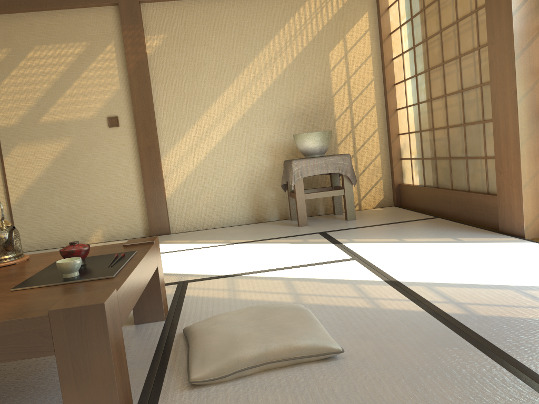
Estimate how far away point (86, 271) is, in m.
1.587
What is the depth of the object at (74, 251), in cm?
163.1
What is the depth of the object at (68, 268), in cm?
146.7
